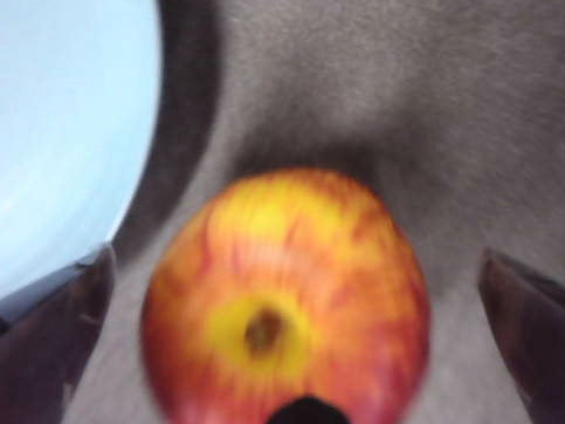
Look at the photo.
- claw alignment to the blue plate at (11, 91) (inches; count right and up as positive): (-3.7, 1.2)
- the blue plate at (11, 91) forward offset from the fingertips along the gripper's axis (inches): 2.2
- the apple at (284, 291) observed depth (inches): 4.4
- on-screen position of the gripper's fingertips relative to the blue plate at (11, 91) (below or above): below
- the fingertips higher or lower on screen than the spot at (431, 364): higher
